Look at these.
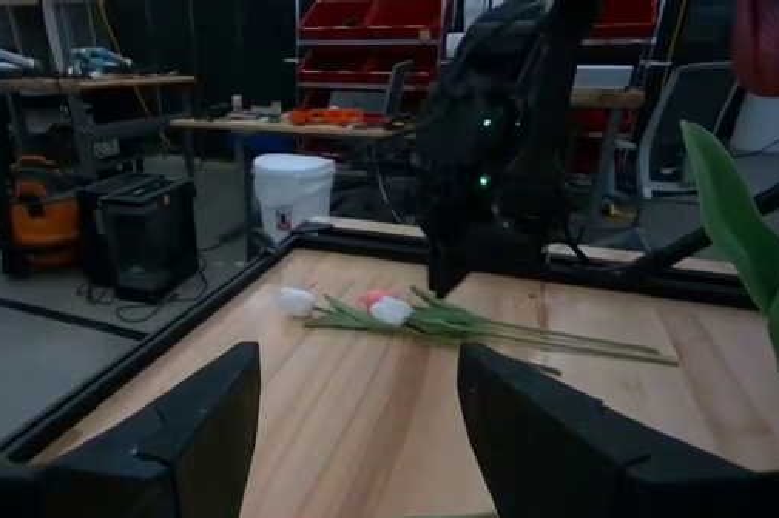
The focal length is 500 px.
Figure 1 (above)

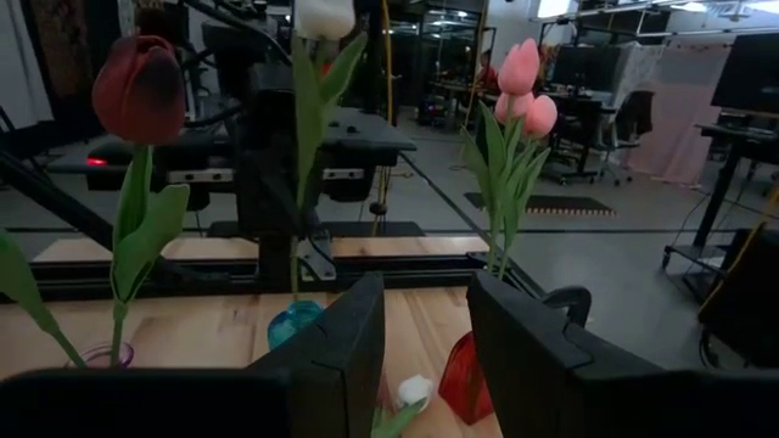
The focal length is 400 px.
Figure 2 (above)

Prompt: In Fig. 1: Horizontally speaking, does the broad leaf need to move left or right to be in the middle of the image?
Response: Left.

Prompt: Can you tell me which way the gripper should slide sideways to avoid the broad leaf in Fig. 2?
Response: Right.

